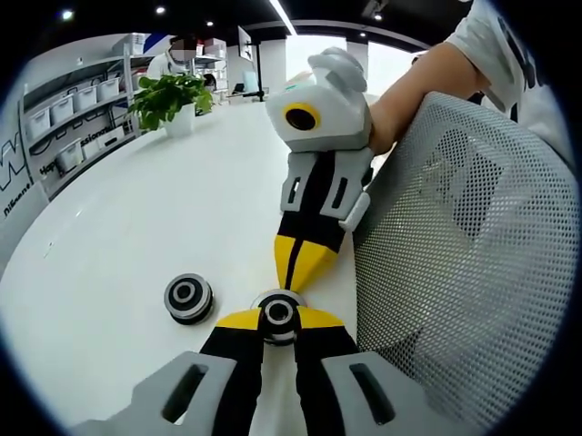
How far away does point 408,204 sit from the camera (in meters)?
0.169

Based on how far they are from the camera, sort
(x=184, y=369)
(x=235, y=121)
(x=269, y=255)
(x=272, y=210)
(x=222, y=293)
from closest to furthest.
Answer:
(x=184, y=369) → (x=222, y=293) → (x=269, y=255) → (x=272, y=210) → (x=235, y=121)

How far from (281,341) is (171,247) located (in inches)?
6.30

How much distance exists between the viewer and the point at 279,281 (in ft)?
0.495

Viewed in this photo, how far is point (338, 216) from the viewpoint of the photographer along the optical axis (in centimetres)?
13.8

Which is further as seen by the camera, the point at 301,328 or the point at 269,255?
the point at 269,255

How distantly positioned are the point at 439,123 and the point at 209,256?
0.274m

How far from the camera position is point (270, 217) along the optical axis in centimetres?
23.2

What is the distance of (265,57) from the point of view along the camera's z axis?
12.398 ft

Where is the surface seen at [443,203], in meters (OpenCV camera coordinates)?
(0.132, -0.015, 0.124)

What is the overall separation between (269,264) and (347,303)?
0.080m

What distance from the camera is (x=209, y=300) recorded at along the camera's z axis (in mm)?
132

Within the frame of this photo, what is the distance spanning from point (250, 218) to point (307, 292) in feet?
0.382

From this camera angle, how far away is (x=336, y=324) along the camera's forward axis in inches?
3.33

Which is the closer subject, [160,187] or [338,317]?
[338,317]

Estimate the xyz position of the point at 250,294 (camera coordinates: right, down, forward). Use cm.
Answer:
(-3.1, 6.2, 15.4)

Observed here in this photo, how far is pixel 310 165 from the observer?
0.163 metres

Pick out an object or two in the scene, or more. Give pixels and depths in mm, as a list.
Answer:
- wheel (277,309): 129 mm
